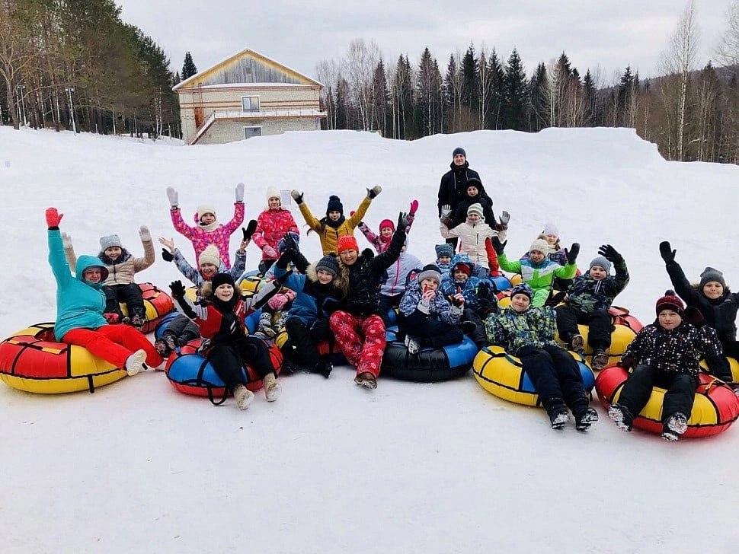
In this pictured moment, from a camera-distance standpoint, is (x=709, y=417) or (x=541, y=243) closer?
(x=709, y=417)

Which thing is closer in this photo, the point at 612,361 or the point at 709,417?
the point at 709,417

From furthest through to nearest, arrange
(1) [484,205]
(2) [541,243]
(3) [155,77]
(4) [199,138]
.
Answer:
(3) [155,77] > (4) [199,138] > (1) [484,205] > (2) [541,243]

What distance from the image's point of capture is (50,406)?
4141mm

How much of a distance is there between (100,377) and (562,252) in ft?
17.4

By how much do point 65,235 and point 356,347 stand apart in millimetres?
2938

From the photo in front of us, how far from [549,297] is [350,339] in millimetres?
2504

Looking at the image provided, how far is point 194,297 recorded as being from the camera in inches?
229

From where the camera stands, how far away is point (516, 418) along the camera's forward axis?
4.00 meters

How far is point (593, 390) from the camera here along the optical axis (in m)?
4.49

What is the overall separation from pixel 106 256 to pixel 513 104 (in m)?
39.1

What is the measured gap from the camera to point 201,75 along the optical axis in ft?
92.8

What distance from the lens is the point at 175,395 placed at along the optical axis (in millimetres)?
4332

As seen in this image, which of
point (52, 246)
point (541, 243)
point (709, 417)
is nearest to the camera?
point (709, 417)

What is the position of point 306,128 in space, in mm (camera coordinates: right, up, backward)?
(-3421, 8065, -27453)

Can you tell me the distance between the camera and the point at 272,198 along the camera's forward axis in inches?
266

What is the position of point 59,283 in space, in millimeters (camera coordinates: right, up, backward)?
(-2768, -58, -4508)

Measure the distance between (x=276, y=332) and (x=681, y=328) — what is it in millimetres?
3654

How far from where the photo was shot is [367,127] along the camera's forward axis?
3697cm

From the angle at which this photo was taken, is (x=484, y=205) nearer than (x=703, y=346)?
No

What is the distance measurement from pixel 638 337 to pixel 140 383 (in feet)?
14.2

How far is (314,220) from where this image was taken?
609cm

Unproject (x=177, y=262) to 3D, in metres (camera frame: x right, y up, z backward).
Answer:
(-1.96, 0.15, -5.17)
